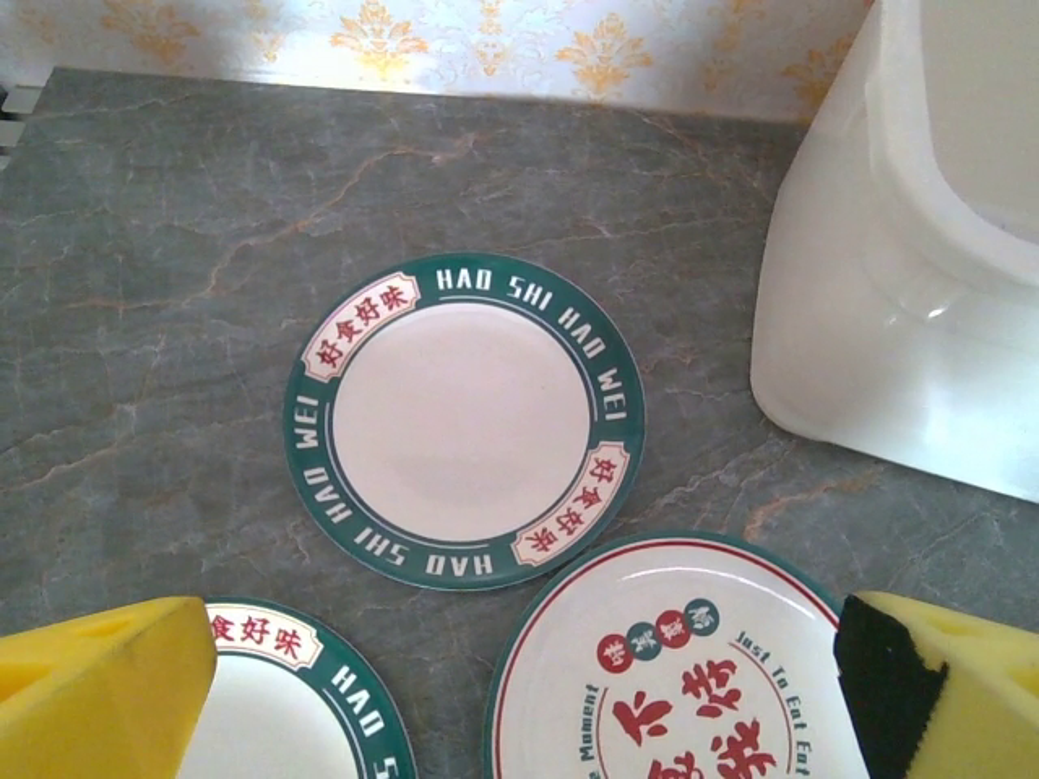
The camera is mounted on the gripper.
The breadth of the teal-rimmed plate at column 466, row 409 is about 178 millimetres.
The teal-rimmed plate at column 466, row 409 has a depth from the camera of 334 millimetres.
